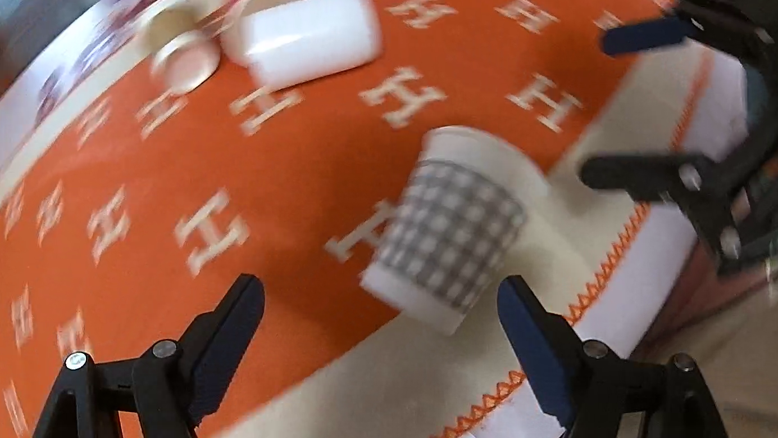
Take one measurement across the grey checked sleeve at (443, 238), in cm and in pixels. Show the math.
Real span ≈ 5.5 cm
Opposite edges: (417, 284), (481, 175)
Span in pixels = √((481 - 417)² + (284 - 175)²) = 126 px
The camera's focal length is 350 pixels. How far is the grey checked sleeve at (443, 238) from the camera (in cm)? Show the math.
Distance = focal length · real span / span in pixels = 350 · 5.5 / 126 = 15.3 cm
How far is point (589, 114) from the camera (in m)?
0.245
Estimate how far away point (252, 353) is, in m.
0.181
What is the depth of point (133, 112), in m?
0.279
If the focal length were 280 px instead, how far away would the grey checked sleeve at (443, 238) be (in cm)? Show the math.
Distance = focal length · real span / span in pixels = 280 · 5.5 / 126 = 12.2 cm
